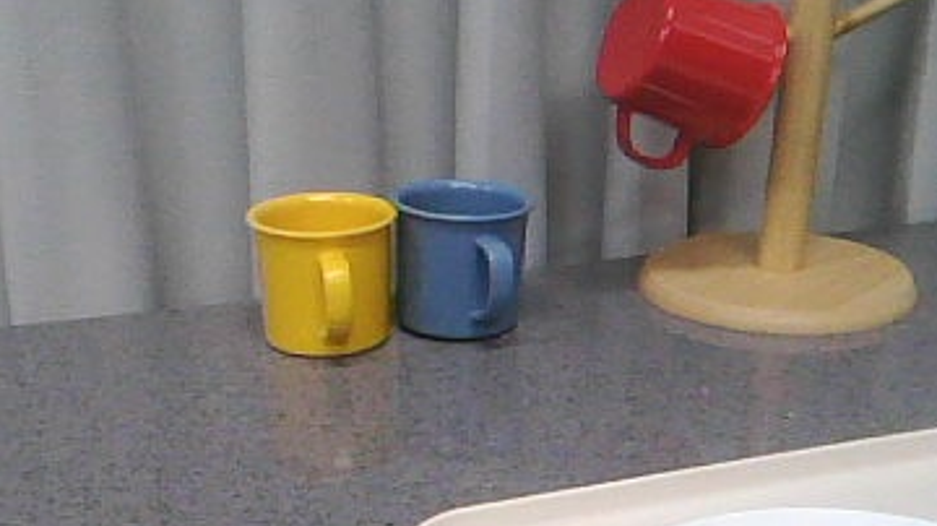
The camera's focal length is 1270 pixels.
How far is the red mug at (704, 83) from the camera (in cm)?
65.0
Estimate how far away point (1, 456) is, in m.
0.549
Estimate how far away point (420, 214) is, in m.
0.638
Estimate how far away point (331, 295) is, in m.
0.616
